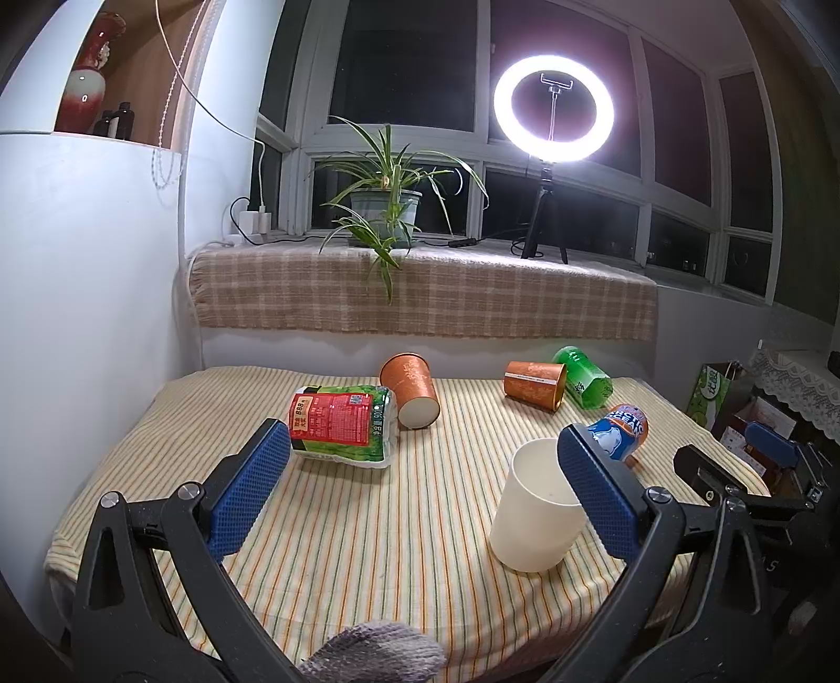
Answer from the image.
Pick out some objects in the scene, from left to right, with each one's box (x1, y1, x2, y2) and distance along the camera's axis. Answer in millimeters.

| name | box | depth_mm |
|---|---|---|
| plaid cloth | [46, 367, 767, 683] | 214 |
| plaid cloth | [190, 240, 657, 341] | 531 |
| red green snack package | [288, 385, 398, 469] | 280 |
| potted spider plant | [321, 117, 487, 303] | 587 |
| orange paper cup | [380, 353, 440, 429] | 402 |
| white plastic cup | [489, 438, 586, 573] | 173 |
| ring light | [494, 55, 615, 162] | 560 |
| orange paper cup | [503, 361, 566, 411] | 430 |

